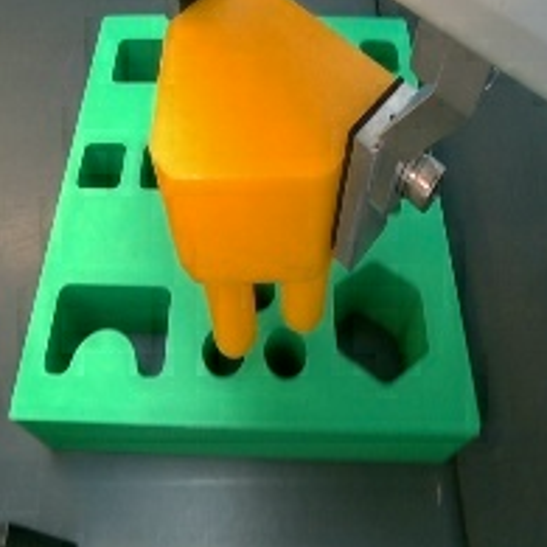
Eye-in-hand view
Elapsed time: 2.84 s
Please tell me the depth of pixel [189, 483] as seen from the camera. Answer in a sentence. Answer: The camera sees pixel [189, 483] at a depth of 24.9 cm.
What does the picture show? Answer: An orange pronged piece next to a metal bracket is positioned over a green board with shaped holes.
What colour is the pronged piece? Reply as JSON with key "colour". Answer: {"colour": "orange"}
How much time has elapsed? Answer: 2.84 s
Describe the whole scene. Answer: A thick green board with cutouts of various shapes, including round and hexagonal holes, lies on a dark grey surface. Above it is an orange piece with rounded prongs pointing toward the round holes. A metal bracket with a bolt sits against the orange piece on the right.
